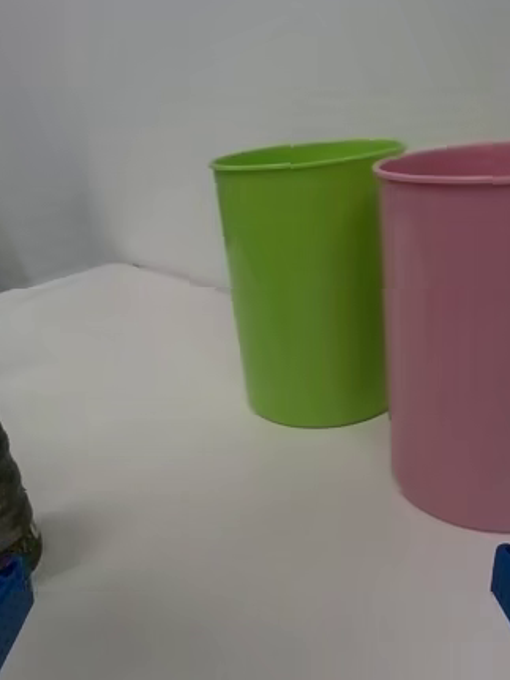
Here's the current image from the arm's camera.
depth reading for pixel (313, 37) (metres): 0.696
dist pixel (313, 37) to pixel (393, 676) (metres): 0.636
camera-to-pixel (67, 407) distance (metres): 0.625
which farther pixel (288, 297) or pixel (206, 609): pixel (288, 297)
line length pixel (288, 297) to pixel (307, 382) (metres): 0.075
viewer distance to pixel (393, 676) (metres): 0.296
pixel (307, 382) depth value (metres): 0.521
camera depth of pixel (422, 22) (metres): 0.595
